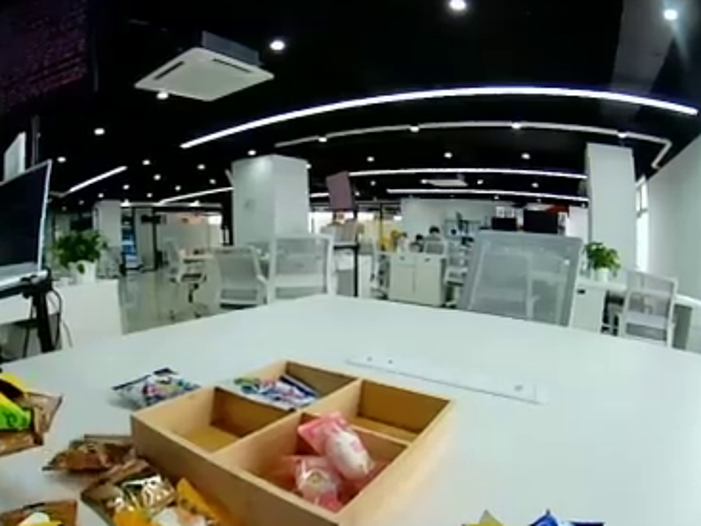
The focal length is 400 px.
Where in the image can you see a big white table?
[650, 437]

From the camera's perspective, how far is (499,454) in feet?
1.067

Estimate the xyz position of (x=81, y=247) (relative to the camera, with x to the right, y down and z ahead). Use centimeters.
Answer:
(-142.7, -14.6, 182.6)

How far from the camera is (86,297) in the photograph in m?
1.739

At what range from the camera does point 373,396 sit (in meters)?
0.376

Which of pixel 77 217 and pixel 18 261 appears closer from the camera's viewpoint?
pixel 18 261

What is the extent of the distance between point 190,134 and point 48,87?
473.8 cm

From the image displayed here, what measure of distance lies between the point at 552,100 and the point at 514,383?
15.610 ft

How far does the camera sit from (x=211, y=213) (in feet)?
17.852

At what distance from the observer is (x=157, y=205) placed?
524.3cm

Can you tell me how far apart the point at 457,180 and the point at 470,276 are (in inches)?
194.15

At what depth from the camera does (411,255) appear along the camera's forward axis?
5634 mm

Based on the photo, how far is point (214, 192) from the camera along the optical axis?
17.797 ft

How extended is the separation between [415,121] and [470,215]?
1666mm

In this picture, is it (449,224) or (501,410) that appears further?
(449,224)

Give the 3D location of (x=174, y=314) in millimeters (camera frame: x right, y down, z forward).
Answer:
(-2015, 559, 4290)

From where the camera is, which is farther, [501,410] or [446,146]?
[446,146]

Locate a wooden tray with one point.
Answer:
(297, 440)

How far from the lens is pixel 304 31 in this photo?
3.047 m
